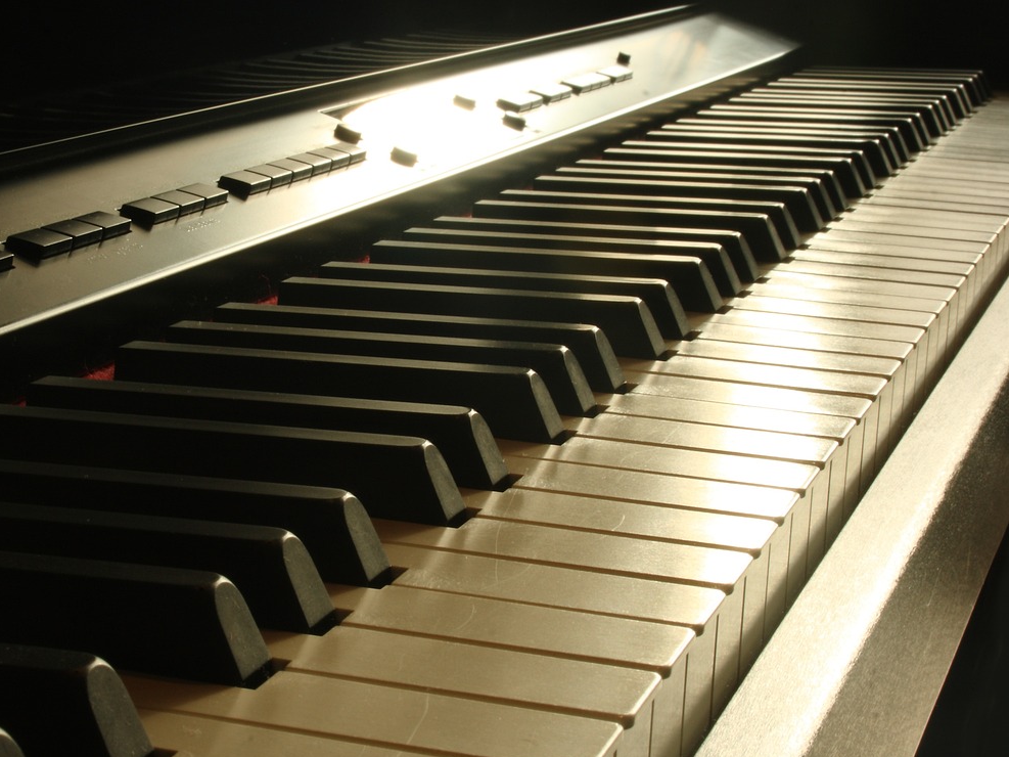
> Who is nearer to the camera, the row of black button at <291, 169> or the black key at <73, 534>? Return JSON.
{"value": "black key"}
